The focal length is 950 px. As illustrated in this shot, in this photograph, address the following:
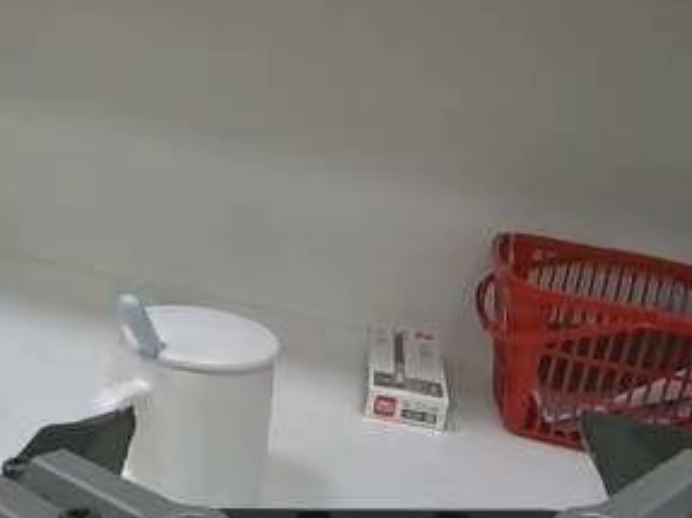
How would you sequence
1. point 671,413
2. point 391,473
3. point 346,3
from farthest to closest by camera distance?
point 346,3 > point 671,413 > point 391,473

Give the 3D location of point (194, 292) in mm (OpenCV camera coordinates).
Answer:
(-138, 30, 858)

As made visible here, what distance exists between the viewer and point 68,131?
2.760ft

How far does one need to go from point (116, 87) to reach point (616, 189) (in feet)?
1.447

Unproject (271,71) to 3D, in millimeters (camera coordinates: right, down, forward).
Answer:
(-64, -162, 806)

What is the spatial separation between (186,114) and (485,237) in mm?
283

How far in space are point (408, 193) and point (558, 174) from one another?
12.7 centimetres

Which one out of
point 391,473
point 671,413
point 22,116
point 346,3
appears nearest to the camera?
point 391,473

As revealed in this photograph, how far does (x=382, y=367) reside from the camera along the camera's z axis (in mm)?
705

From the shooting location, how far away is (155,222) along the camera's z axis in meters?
0.851

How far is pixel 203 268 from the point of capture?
0.856m

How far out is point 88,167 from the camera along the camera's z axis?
0.847 metres

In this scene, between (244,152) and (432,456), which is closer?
(432,456)

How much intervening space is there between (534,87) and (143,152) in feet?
1.133

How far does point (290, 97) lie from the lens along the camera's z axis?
31.88 inches

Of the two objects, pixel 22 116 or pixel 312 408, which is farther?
pixel 22 116

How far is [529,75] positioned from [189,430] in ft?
1.487

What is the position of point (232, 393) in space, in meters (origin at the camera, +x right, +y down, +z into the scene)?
(-0.057, 0.068, 0.477)

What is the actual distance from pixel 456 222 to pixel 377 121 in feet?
0.365

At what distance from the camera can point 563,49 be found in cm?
77.4

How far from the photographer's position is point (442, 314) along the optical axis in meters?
0.840

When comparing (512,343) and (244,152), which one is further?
(244,152)

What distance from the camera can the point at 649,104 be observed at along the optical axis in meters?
0.777
